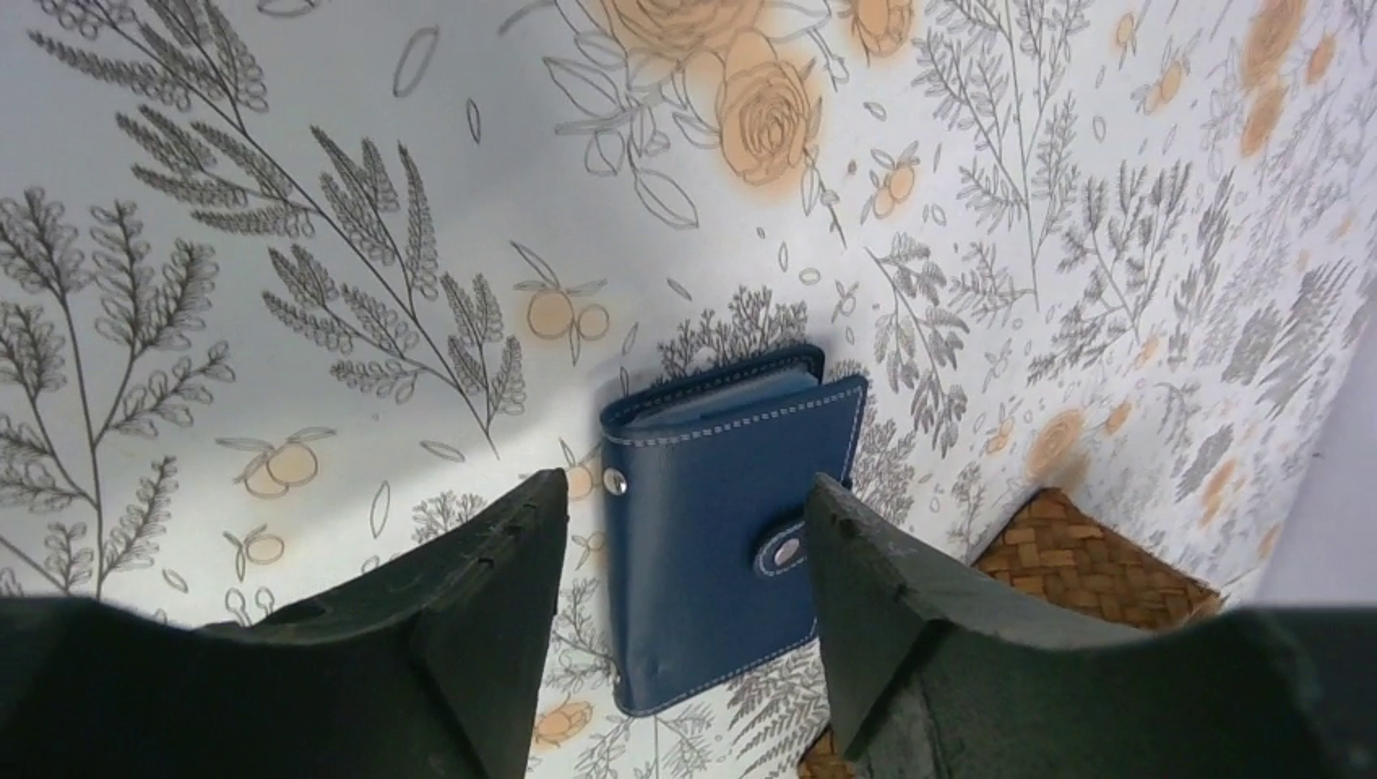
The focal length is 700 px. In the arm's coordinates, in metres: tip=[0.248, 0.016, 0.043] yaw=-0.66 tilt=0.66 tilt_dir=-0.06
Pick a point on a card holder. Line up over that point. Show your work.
Card holder: at (725, 438)
Going straight down, the gripper lands at: (633, 438)
Error right in the picture: about 0.023 m
Error up in the picture: about -0.006 m
Picture right, in the arm's axes = (cos(yaw), sin(yaw)) = (cos(-0.66), sin(-0.66)) = (0.790, -0.613)
Picture up, in the arm's axes = (-sin(yaw), cos(yaw)) = (0.613, 0.790)
Move = error right * picture right + error up * picture up = 0.023 * (0.790, -0.613) + (-0.006) * (0.613, 0.790) = (0.014, -0.019) m
Target = tip + move = (0.248, 0.016) + (0.014, -0.019) = (0.262, -0.003) m
Length of the move = sqrt(0.014^2 + (-0.019)^2) = 0.024 m
Lined up before the move (within 0.02 m)? 0.024 >= 0.02, so no
